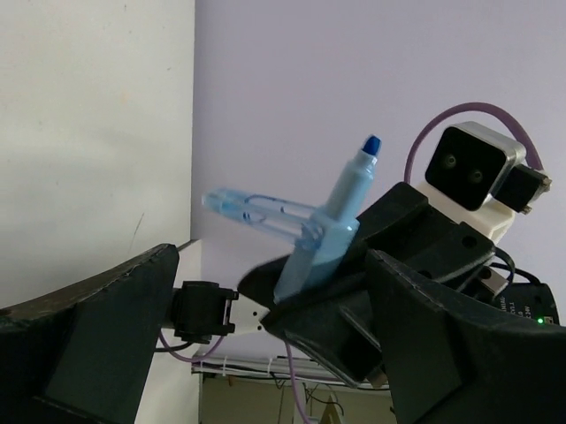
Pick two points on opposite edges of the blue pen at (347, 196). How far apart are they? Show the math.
Real span ~ 6.6 cm
Edges: (296, 293), (379, 138)
Span in pixels = sqrt((379 - 296)**2 + (293 - 138)**2) = 176 px
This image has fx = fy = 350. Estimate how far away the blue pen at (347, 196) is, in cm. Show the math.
Distance from the camera = focal length * real span / span in pixels = 350 * 6.6 / 176 = 13.1 cm
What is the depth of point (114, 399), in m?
0.10
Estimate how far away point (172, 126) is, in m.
0.63
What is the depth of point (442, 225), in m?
0.19
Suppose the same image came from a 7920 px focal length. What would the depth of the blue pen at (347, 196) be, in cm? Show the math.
Distance from the camera = focal length * real span / span in pixels = 7920 * 6.6 / 176 = 297.0 cm
